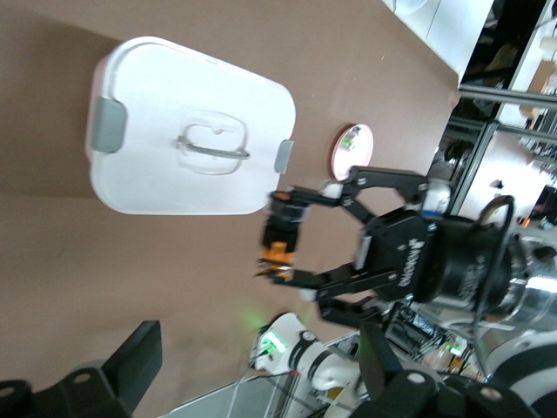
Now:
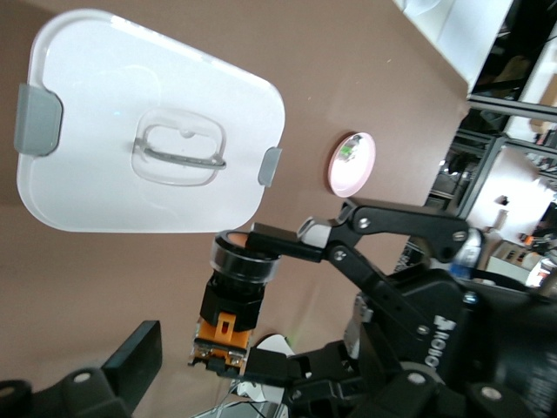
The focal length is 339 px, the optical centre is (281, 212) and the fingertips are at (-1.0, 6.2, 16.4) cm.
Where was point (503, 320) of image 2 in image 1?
[452, 239]
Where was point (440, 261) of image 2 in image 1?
[412, 204]
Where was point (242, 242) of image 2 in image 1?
[287, 199]
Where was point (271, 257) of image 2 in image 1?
[303, 205]
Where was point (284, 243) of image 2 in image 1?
[311, 196]
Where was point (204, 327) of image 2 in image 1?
[264, 252]
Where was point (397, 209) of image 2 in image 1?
[383, 171]
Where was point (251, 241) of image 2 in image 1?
[293, 198]
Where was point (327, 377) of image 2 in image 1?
[343, 281]
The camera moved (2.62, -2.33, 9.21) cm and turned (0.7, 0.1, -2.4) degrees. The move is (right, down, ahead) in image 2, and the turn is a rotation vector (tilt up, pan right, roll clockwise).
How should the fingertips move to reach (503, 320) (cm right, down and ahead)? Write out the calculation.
In image 1: (452, 239)
Lens distortion: small
Corrected for the turn = (452, 239) rotated by (-0.7, -0.1, 2.4) degrees = (450, 250)
Disparity in y = 250 − 320 = -70 px
Pixels from centre = 250 − 212 = 38 px
Depth = (focal length × move down − pixels from centre × move ahead) / disparity = (339 × (-2.33) − 38 × 9.21) / (-70) = (-789.87 − 349.98) / (-70) = -1139.85 / (-70) = 16.3 cm
Right of the camera ≈ 10.8 cm
Down from the camera ≈ 5.3 cm
From the fingertips = (right, down, depth) − fingertips = (10.8, 5.3, 16.3) − (-1.0, 6.2, 16.4) = (11.8, -0.9, -0.1) cm
Between the fingers? no
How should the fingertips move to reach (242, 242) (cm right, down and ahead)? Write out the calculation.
In image 1: (287, 199)
Lens distortion: small
Corrected for the turn = (287, 199) rotated by (-0.7, -0.1, 2.4) degrees = (287, 203)
Disparity in x = 287 − 242 = 45 px
Pixels from centre = 287 − 281 = 6 px
Depth = (focal length × move right − pixels from centre × move ahead) / disparity = (339 × 2.62 − 6 × 9.21) / 45 = (888.18 − 55.26) / 45 = 832.92 / 45 = 18.5 cm
Right of the camera = (x − centre x) × depth / focal length = (242 − 281) × 18.5 / 339 = -2.1 cm
Down from the camera = (y − centre y) × depth / focal length = (242 − 212) × 18.5 / 339 = 1.6 cm
From the fingertips = (right, down, depth) − fingertips = (-2.1, 1.6, 18.5) − (-1.0, 6.2, 16.4) = (-1.1, -4.6, 2.1) cm
Between the fingers? no
